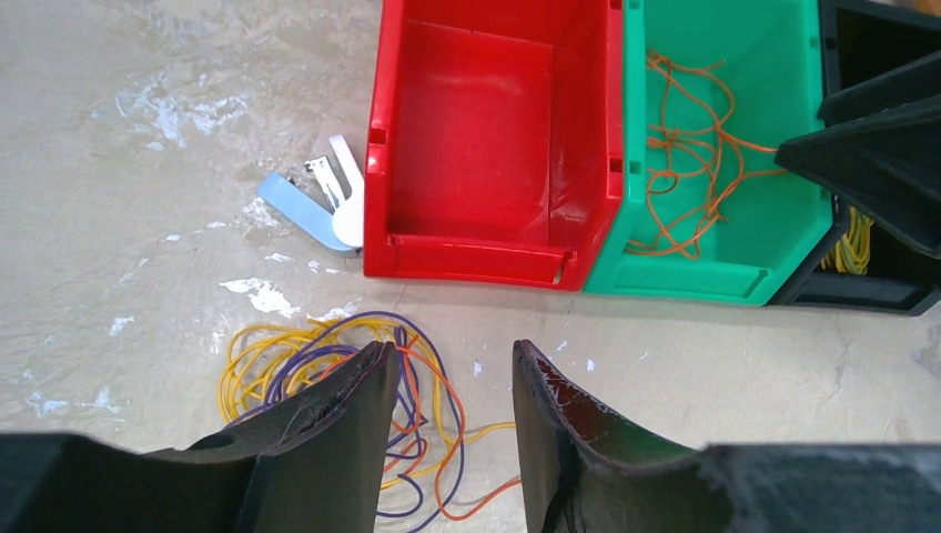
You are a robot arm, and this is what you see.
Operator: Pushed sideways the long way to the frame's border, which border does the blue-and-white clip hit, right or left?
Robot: Right
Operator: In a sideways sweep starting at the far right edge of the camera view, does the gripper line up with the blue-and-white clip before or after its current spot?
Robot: After
